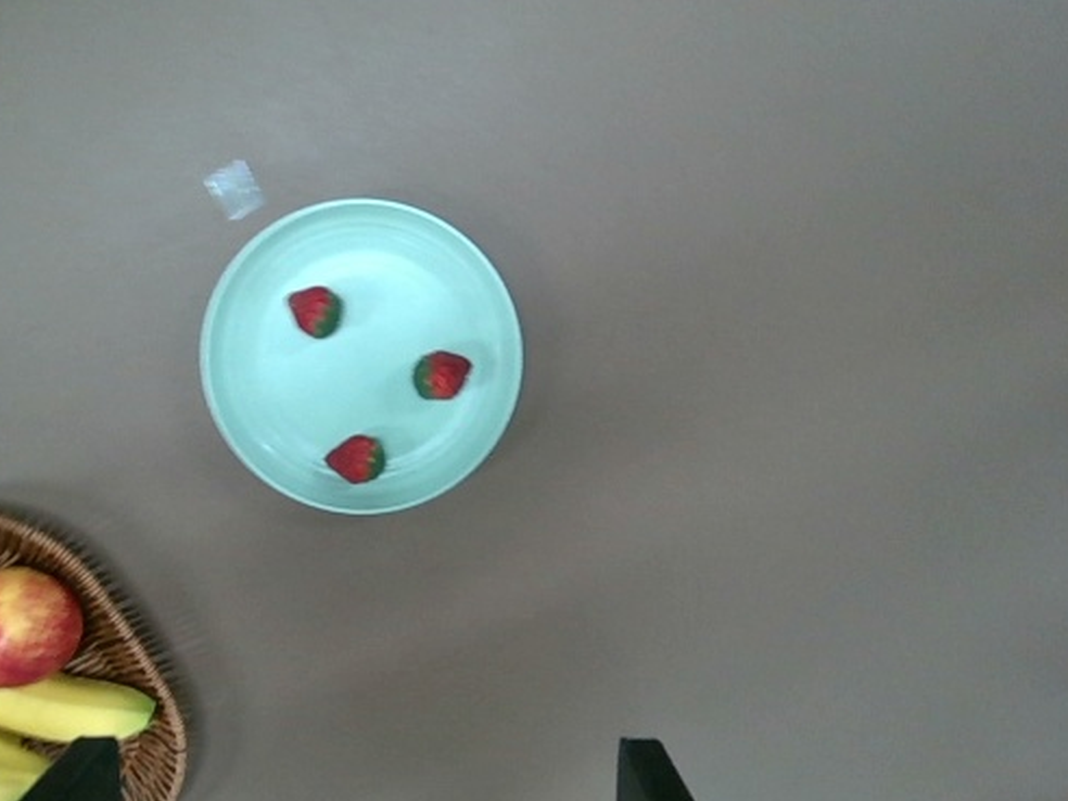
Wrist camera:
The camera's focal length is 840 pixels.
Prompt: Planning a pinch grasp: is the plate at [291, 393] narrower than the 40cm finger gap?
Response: Yes.

